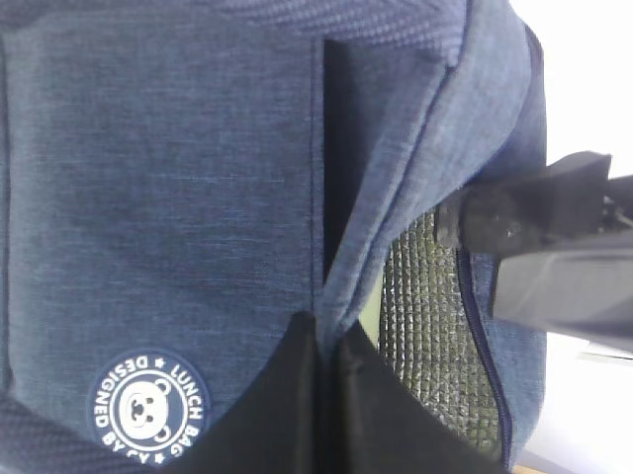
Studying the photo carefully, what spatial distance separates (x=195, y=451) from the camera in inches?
2.58

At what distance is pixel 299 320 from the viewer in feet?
0.362

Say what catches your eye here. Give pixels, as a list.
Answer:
- round white logo [149,405]

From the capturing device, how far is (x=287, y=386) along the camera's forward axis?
0.084 meters

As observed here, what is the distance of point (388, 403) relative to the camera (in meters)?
0.079

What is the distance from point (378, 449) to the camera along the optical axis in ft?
0.215

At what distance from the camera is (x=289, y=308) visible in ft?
0.439

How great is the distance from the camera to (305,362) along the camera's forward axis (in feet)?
0.300

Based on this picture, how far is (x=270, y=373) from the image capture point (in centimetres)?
8.8
